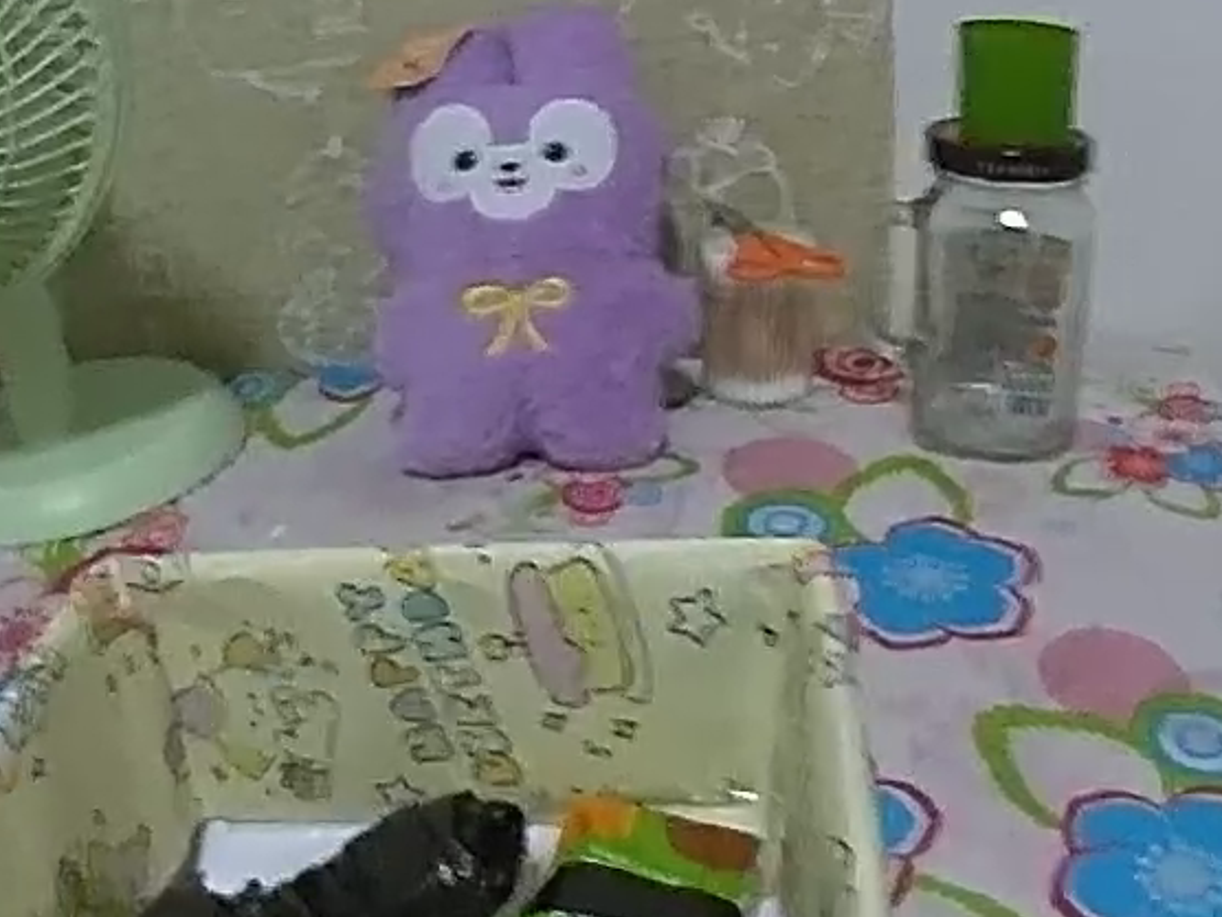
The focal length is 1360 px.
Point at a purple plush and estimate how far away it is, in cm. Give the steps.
Position in the image: (528, 326)
Opposite edges: (381, 251), (660, 234)
Size in pixels = √((660 − 381)² + (251 − 234)²) = 280 px
Physical size ≈ 12.3 cm
Distance from the camera = focal length × physical size ÷ size in pixels = 1360 × 12.3 ÷ 280 = 59.7 cm
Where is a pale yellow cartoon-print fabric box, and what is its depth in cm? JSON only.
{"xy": [675, 671], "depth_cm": 34.5}
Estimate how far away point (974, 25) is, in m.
0.50
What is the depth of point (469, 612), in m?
0.34
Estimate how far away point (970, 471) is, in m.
0.57
